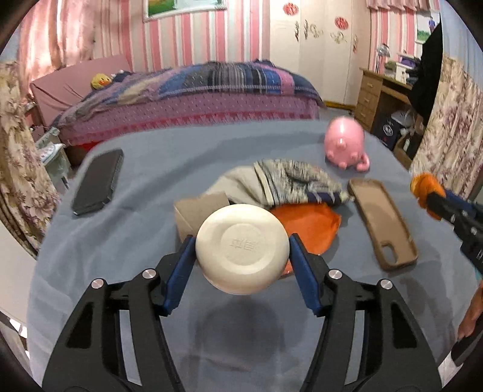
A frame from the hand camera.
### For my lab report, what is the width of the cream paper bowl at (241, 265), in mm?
57

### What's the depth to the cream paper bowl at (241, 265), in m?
0.101

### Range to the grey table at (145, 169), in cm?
28.0

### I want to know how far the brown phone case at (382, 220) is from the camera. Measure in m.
0.199

